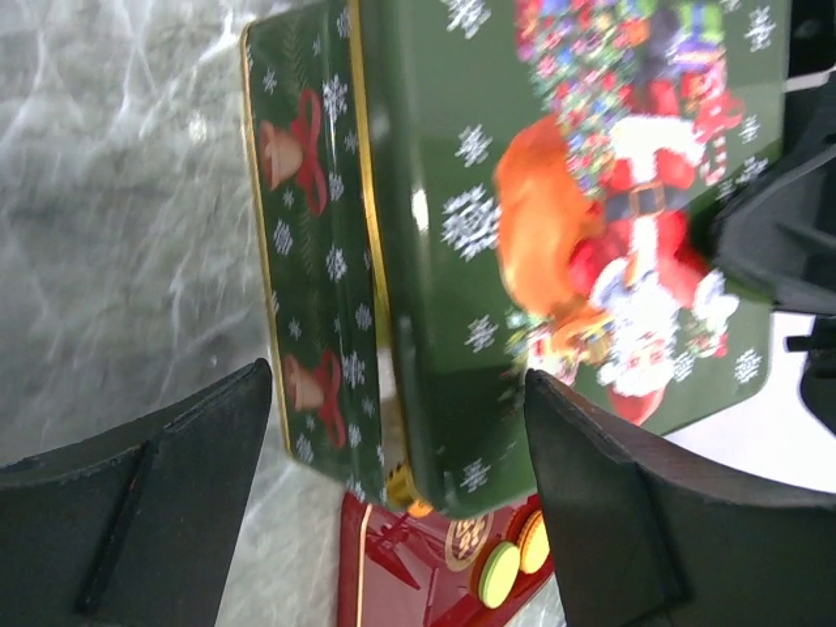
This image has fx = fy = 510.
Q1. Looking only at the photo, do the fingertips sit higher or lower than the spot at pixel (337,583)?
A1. higher

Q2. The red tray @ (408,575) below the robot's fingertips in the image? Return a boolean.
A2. true

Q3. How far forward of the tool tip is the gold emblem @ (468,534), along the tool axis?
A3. 20mm

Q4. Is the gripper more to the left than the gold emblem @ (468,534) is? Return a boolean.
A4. true

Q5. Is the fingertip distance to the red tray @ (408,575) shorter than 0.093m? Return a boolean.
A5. false

